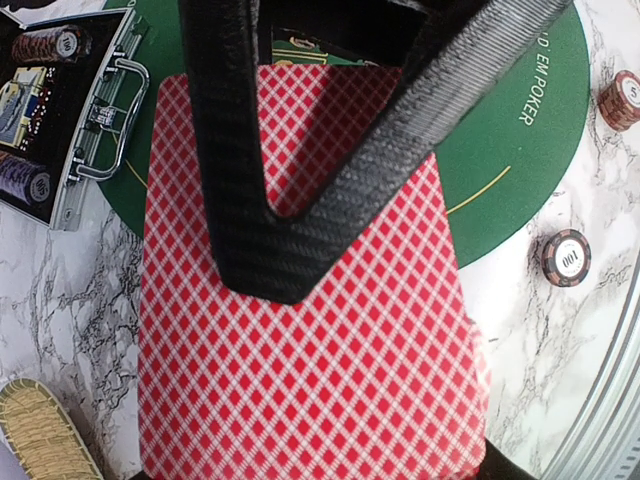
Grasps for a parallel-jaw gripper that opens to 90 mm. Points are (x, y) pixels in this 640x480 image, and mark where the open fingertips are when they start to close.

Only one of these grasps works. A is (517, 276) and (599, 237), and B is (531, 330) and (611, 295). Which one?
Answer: A

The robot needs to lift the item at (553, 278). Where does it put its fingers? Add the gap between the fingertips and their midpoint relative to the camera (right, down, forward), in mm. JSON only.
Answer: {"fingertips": [[558, 300], [563, 214]], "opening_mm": 62, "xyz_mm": [170, 8, 202]}

